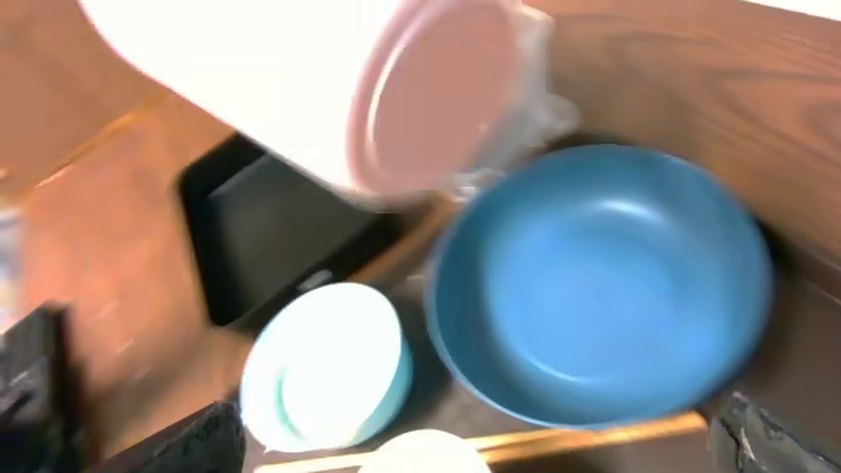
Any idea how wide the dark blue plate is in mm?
200
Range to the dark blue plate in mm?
337
